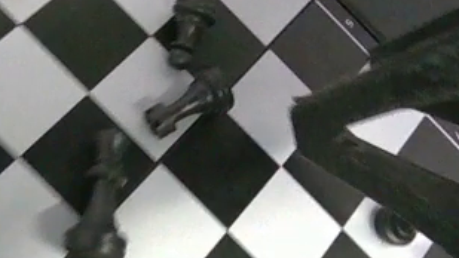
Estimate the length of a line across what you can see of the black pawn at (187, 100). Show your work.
Physical span ≈ 2.8 cm
Edges: (146, 117), (226, 86)
Apparent span = √((226 - 146)² + (117 - 86)²) = 86 px
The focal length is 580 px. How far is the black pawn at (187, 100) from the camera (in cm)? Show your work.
Distance = focal length · physical span / apparent span = 580 · 2.8 / 86 = 18.9 cm
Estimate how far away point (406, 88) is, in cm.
12.0
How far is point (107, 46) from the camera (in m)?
0.20
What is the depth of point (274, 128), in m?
0.21
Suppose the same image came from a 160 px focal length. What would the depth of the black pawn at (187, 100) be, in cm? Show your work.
Distance = focal length · physical span / apparent span = 160 · 2.8 / 86 = 5.2 cm
